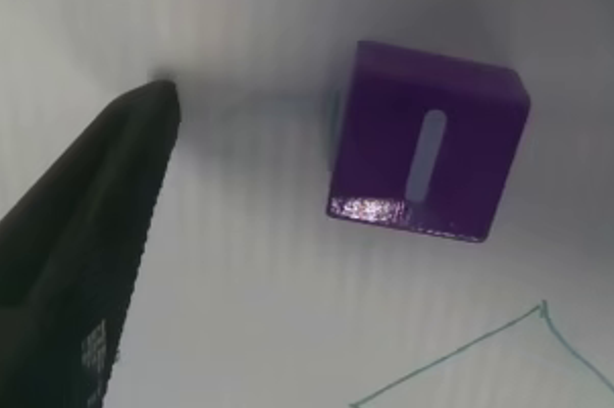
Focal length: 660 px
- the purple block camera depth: 10.6 centimetres
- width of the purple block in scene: 2.9 centimetres
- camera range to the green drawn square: 15.5 centimetres
